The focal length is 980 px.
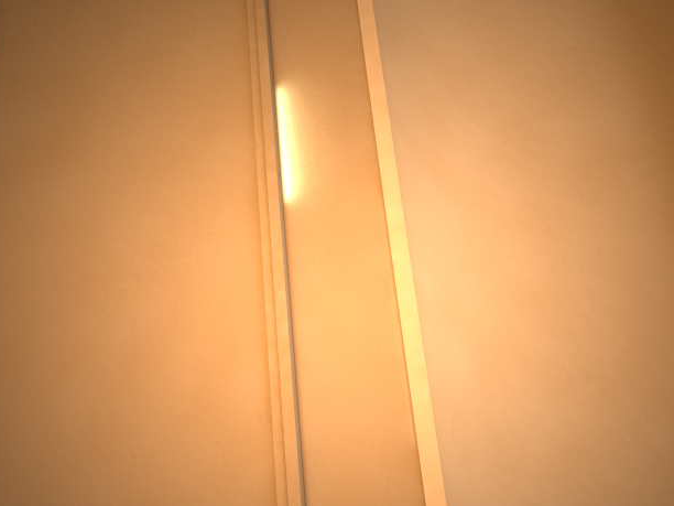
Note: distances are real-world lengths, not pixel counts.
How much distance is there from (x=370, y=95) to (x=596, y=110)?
1.75 ft

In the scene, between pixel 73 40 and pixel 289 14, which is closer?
pixel 289 14

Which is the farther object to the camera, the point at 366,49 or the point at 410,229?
the point at 366,49

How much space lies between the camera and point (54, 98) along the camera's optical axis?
2.07 metres

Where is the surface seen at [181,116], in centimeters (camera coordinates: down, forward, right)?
(-27, 194, -31)

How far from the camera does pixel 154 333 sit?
1694 millimetres

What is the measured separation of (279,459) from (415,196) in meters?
0.51

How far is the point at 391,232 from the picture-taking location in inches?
63.0

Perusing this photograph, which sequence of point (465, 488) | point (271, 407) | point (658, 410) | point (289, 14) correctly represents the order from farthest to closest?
1. point (289, 14)
2. point (658, 410)
3. point (271, 407)
4. point (465, 488)

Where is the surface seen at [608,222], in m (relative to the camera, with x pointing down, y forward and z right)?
(-0.06, 1.87, 0.52)

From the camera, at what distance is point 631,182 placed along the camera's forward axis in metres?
1.91

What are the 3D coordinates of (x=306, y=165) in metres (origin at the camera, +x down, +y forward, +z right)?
(-0.15, 1.75, -0.05)

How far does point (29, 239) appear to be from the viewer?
1.89 meters

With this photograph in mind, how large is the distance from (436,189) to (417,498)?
2.00 ft

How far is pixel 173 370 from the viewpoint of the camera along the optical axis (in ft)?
5.39

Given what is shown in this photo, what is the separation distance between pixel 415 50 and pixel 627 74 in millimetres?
456

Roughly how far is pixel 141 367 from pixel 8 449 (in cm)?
27

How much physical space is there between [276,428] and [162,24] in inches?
39.1

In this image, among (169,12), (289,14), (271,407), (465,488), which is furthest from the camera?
(169,12)

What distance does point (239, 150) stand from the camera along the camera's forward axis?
1835 millimetres

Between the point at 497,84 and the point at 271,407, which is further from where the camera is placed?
the point at 497,84

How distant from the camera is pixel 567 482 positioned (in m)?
1.56

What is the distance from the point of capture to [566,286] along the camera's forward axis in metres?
1.79
